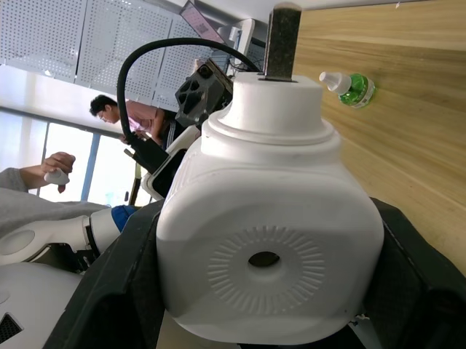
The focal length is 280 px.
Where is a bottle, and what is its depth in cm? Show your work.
Pixel: (354, 89)
Endpoints: (339, 99), (352, 74)
Span in the image = sqrt((352 - 339)**2 + (99 - 74)**2) = 28 px
Real span ~ 4.1 cm
Distance = focal length * real span / span in the image = 280 * 4.1 / 28 = 41.0 cm
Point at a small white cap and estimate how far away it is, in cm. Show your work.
Pixel: (337, 81)
Endpoints: (319, 75), (349, 87)
Span in the image = sqrt((349 - 319)**2 + (87 - 75)**2) = 32 px
Real span ~ 4.4 cm
Distance = focal length * real span / span in the image = 280 * 4.4 / 32 = 38.5 cm
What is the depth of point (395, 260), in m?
0.07
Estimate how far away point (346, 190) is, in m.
0.06
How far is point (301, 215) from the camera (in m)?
0.06
